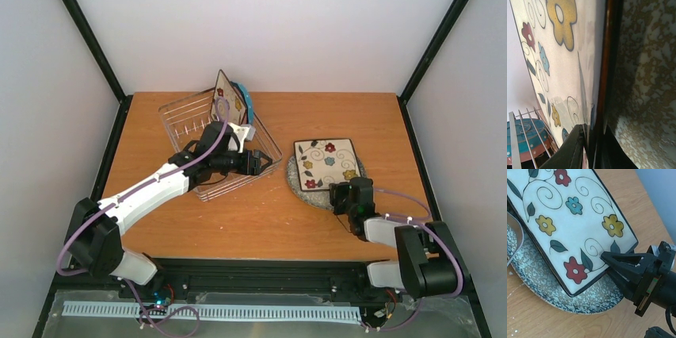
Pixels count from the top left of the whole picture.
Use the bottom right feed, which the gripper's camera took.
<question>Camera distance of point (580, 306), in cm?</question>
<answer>32.8 cm.</answer>
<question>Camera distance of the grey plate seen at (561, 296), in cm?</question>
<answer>31.9 cm.</answer>
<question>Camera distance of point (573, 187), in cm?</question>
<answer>39.7 cm.</answer>
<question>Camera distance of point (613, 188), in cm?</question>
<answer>52.9 cm.</answer>
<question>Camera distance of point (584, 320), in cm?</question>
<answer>34.8 cm.</answer>
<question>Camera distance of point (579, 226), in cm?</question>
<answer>37.1 cm.</answer>
